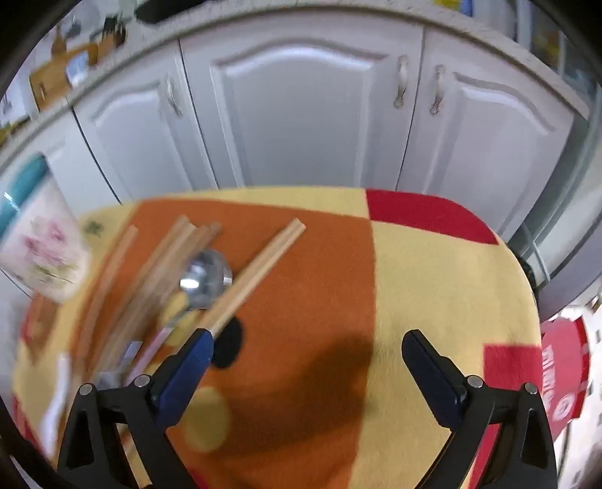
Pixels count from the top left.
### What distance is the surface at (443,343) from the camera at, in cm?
12.4 cm

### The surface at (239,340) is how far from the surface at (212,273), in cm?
4.6 cm

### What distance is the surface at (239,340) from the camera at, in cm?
13.5 cm

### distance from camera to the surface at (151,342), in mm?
133 mm

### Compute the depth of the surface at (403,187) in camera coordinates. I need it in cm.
48.7 cm

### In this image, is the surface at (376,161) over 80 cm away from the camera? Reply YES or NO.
NO

